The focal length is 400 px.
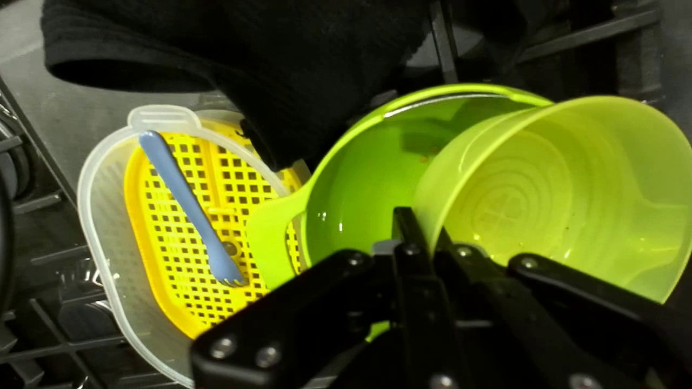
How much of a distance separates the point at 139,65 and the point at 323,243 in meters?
0.150

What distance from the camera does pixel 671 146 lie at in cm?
15.4

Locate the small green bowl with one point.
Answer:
(551, 200)

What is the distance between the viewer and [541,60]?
276 millimetres

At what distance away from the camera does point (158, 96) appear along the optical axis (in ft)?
1.040

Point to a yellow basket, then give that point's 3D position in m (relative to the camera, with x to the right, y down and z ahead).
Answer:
[158,289], at (-0.174, 0.088, 0.368)

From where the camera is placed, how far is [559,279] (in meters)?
0.112

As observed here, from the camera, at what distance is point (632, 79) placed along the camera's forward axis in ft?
0.919

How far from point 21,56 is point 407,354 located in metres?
0.401

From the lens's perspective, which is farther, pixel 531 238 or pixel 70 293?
pixel 70 293

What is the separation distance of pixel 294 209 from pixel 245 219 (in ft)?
0.342

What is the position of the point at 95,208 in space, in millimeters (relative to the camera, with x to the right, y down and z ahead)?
(-187, 10, 297)

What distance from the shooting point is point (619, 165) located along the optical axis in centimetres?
18.0

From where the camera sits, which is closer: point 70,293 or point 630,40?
point 630,40

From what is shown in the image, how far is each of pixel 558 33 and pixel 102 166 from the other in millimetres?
326

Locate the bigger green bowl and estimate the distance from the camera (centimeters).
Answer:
[367,183], 27.8 centimeters

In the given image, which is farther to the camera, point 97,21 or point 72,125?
point 72,125

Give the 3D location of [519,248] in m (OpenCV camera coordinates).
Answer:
(0.096, 0.030, 0.219)

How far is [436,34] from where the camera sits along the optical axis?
0.261 m

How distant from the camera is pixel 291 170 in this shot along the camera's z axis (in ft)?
0.816
